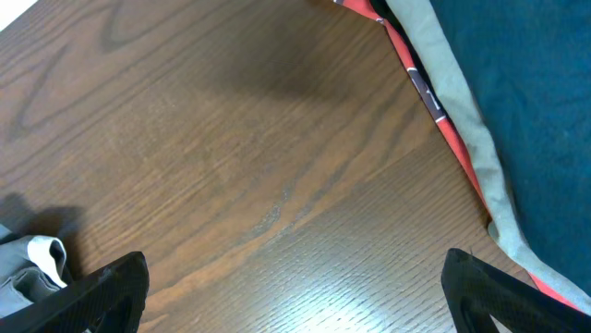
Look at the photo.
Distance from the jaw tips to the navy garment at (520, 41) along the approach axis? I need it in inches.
Moving straight along its axis, the tool tip reaches the level of the navy garment at (520, 41) after 5.3 inches.
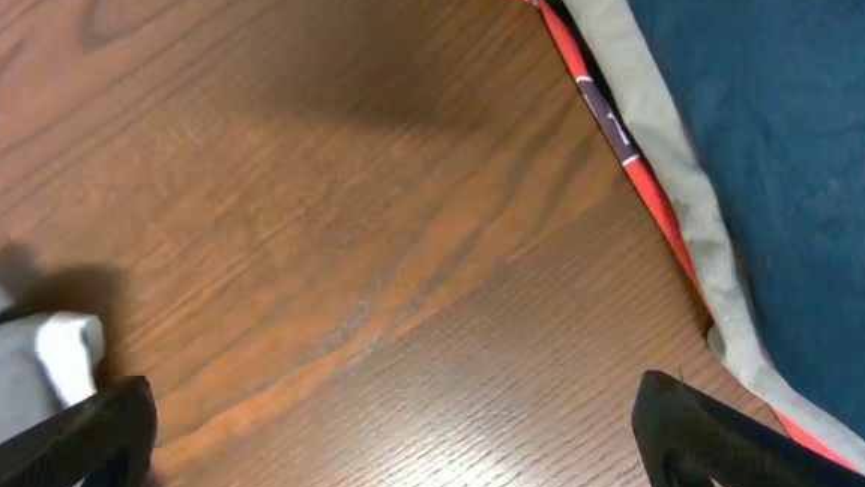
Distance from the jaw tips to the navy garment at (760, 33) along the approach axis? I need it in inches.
Moving straight along its axis, the tool tip reaches the level of the navy garment at (760, 33) after 5.3 inches.
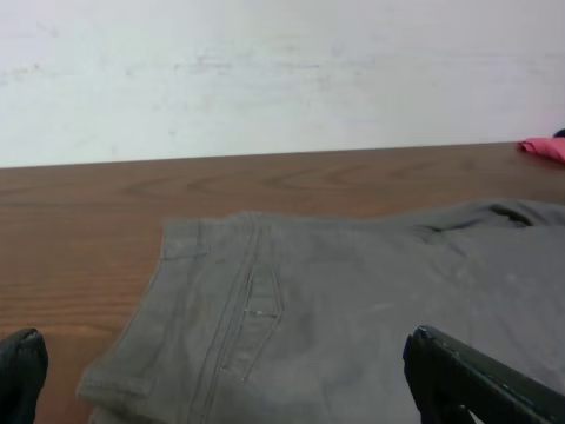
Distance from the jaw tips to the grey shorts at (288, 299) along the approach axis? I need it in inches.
Moving straight along its axis, the tool tip reaches the level of the grey shorts at (288, 299) after 8.1 inches.
